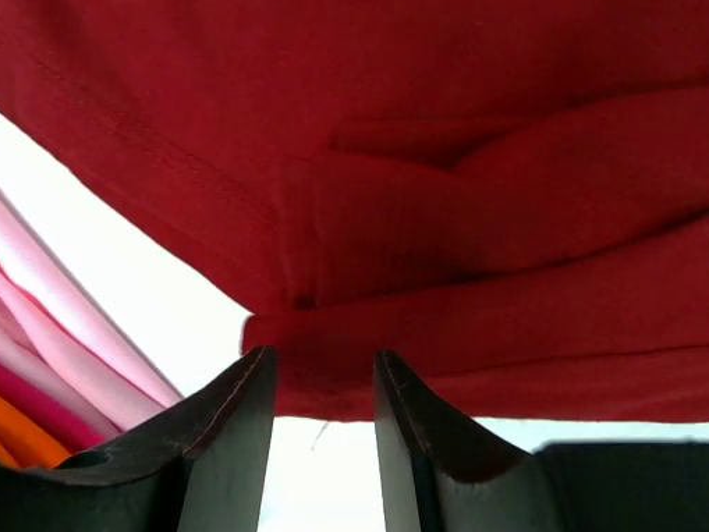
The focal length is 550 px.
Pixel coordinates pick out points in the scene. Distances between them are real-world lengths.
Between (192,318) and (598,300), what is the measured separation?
135 millimetres

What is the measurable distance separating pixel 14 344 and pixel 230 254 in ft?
0.297

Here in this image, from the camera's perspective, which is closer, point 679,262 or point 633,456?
point 633,456

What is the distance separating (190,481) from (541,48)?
129 mm

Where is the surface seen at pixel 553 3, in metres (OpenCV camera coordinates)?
(0.048, -0.064, 0.136)

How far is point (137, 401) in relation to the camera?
0.201 m

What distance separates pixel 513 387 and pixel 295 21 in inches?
4.73

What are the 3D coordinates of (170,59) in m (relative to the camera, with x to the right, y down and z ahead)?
(-0.054, -0.060, 0.161)

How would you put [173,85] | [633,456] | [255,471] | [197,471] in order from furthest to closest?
[173,85], [255,471], [197,471], [633,456]

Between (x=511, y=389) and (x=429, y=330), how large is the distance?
3.0 cm

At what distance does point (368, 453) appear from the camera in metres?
0.199

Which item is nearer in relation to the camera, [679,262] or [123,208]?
[679,262]

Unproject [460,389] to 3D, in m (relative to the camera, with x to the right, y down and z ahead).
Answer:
(0.032, 0.038, 0.164)

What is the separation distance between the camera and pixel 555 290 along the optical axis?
0.491 ft

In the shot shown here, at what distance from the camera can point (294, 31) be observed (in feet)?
0.495

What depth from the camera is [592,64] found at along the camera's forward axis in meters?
0.140

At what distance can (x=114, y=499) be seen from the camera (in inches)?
1.78

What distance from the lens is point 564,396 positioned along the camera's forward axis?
15.9 cm

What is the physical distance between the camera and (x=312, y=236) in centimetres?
16.6

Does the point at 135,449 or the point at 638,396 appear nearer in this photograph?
the point at 135,449

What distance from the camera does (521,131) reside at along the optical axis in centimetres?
14.5

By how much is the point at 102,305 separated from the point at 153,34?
0.101 metres

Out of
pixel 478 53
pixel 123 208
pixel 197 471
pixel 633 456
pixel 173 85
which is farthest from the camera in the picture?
pixel 123 208
